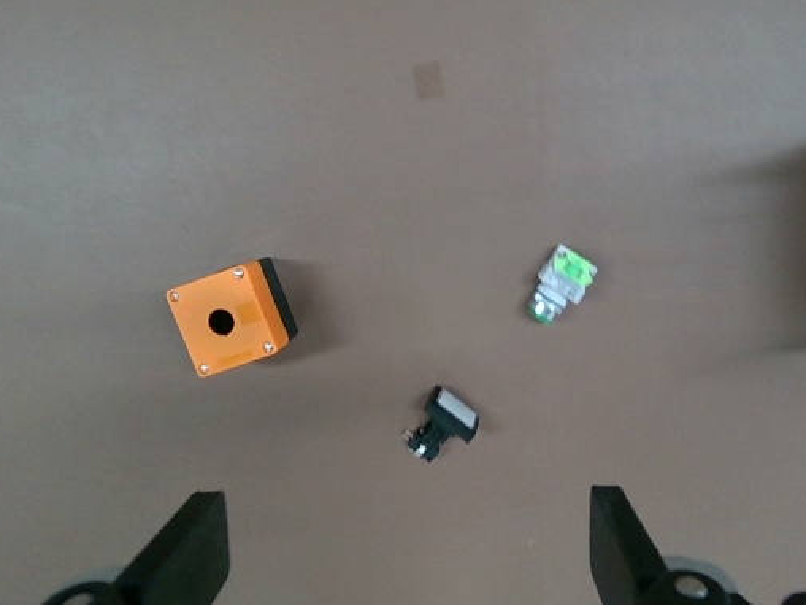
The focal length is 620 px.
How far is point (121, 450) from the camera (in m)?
0.580
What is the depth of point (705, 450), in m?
0.561
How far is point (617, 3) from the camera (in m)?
0.509
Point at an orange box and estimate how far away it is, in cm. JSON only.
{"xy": [232, 315], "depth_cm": 49.3}
